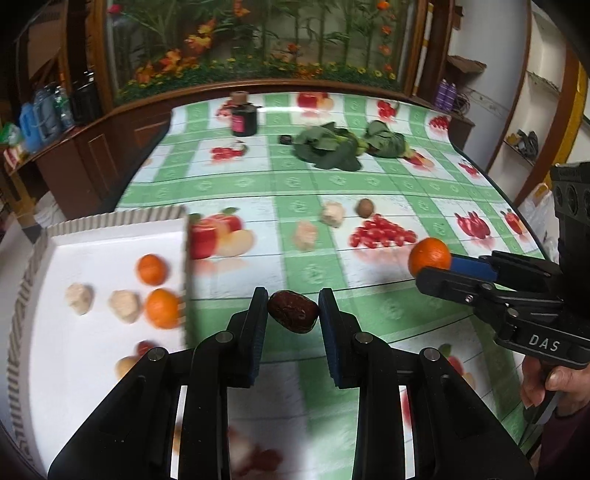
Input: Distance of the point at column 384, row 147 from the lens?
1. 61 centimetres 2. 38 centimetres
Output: 2
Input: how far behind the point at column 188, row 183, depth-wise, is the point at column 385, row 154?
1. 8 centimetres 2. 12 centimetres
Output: 1
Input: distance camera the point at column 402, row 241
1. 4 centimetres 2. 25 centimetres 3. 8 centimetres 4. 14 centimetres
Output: 2
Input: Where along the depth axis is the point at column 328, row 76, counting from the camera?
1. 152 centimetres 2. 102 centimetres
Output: 2
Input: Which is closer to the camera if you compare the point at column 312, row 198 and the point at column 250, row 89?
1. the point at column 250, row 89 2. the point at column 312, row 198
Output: 2
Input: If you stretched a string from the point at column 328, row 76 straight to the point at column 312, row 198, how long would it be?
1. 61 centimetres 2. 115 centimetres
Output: 2
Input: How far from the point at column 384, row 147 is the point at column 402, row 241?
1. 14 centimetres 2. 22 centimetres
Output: 2
